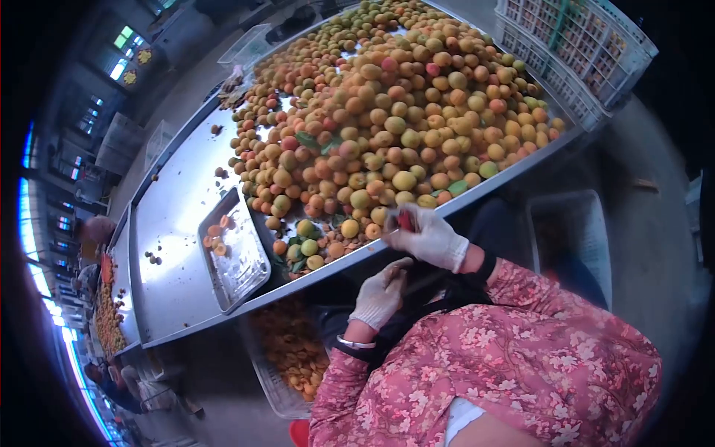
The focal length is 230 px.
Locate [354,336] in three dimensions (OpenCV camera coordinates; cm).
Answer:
(-2.5, 19.2, 33.1)

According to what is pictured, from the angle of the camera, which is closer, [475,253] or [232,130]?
[475,253]

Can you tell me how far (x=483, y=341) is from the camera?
0.718 feet

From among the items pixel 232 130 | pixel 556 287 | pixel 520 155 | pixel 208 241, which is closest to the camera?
pixel 556 287

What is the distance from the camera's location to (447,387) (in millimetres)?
176

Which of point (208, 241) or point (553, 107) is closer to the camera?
point (553, 107)

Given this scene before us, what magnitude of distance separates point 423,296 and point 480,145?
0.420 meters

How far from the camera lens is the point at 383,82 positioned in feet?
1.624

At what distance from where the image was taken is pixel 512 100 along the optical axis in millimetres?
476

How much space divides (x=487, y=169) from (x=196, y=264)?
1009mm

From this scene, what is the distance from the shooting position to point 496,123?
495 mm

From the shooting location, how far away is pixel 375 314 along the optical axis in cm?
33.9

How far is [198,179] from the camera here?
761 mm

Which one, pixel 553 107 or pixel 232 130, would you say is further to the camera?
pixel 232 130

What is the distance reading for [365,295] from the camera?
0.370 metres

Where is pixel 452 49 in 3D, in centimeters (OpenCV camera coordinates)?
(21.0, -42.9, 44.8)

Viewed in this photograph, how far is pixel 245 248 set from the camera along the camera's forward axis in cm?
60.7

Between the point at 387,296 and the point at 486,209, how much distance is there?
288mm

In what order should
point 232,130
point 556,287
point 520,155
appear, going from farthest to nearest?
point 232,130, point 520,155, point 556,287

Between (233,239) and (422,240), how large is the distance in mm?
607

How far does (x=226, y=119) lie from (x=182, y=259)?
2.088 feet

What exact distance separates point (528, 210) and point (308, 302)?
2.475 feet

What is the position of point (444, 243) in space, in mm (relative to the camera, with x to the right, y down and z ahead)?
(101, 37, 299)
